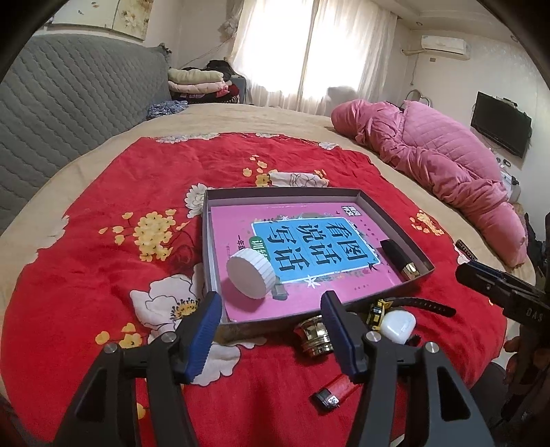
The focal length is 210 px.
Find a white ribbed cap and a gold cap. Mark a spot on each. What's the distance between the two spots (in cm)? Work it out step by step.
White ribbed cap: pixel (251, 273), depth ≈ 19.2 cm
Gold cap: pixel (315, 335), depth ≈ 17.3 cm
Difference in the image plane ≈ 7.9 cm
Depth difference = 19.2 - 17.3 = 1.9 cm
Distance = √(difference in the image plane² + depth difference²) = √(7.9² + 1.9²) = 8.1 cm
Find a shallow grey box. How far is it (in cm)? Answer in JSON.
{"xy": [282, 193], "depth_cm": 35.8}
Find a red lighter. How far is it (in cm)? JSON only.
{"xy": [335, 392], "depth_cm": 13.9}
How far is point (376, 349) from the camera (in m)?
0.066
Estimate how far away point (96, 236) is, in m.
0.220
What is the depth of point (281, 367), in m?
0.166
